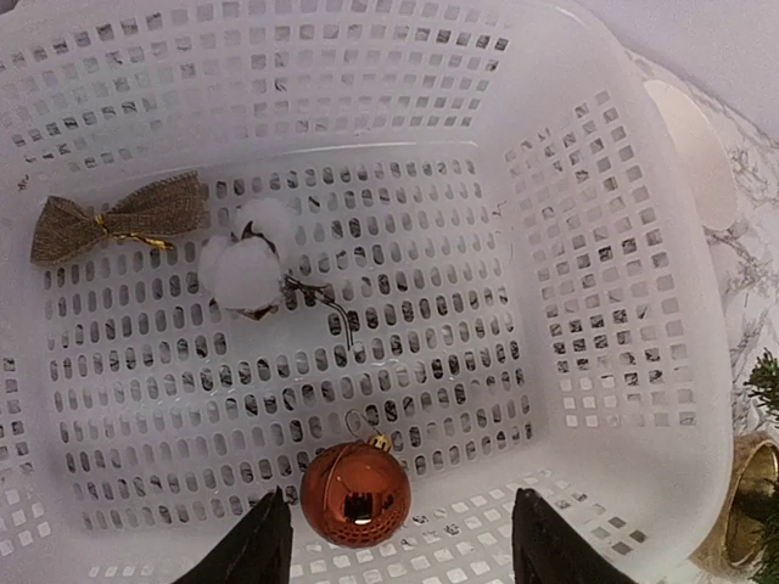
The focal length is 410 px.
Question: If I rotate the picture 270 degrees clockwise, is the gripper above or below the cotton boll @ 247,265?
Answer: above

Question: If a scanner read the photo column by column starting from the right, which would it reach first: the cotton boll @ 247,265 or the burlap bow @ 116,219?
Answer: the cotton boll

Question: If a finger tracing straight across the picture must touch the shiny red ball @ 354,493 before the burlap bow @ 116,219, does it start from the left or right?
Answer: right

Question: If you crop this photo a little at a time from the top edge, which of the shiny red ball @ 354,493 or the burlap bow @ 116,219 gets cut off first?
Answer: the burlap bow

